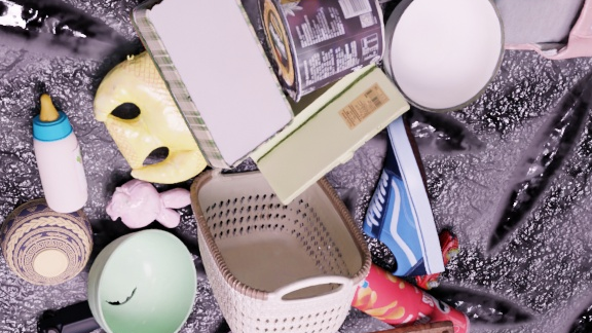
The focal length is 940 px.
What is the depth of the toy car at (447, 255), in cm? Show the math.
Edges: (453, 231), (421, 289)
Real size ≈ 9.5 cm
Size in pixels = sqrt((453 - 421)^2 + (289 - 231)^2) = 66 px
Distance from the camera = focal length * real size / size in pixels = 940 * 9.5 / 66 = 135.3 cm
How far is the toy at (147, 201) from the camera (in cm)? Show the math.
Edges: (108, 202), (180, 216)
Real size ≈ 9.1 cm
Size in pixels = sqrt((180 - 108)^2 + (216 - 202)^2) = 73 px
Distance from the camera = focal length * real size / size in pixels = 940 * 9.1 / 73 = 117.2 cm
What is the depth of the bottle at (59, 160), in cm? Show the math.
Edges: (43, 93), (72, 213)
Real size ≈ 14.3 cm
Size in pixels = sqrt((72 - 43)^2 + (213 - 93)^2) = 123 px
Distance from the camera = focal length * real size / size in pixels = 940 * 14.3 / 123 = 109.3 cm
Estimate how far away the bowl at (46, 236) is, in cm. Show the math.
Edges: (0, 241), (92, 241)
Real size ≈ 11.4 cm
Size in pixels = 92 - 0 = 92 px
Distance from the camera = focal length * real size / size in pixels = 940 * 11.4 / 92 = 116.5 cm
